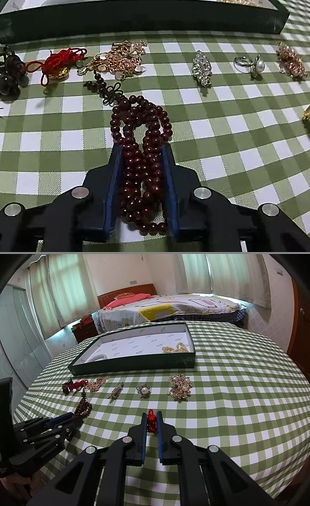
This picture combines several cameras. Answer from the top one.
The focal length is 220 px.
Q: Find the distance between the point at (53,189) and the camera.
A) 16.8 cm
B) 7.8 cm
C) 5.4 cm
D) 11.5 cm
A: D)
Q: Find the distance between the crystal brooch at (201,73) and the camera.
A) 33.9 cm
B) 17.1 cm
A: B)
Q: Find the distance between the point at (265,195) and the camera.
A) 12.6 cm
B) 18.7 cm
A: A)
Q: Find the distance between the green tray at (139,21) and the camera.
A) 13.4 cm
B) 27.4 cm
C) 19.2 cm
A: C)
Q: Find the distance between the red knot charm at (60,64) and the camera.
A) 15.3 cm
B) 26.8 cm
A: A)
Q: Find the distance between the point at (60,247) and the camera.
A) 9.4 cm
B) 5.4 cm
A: B)
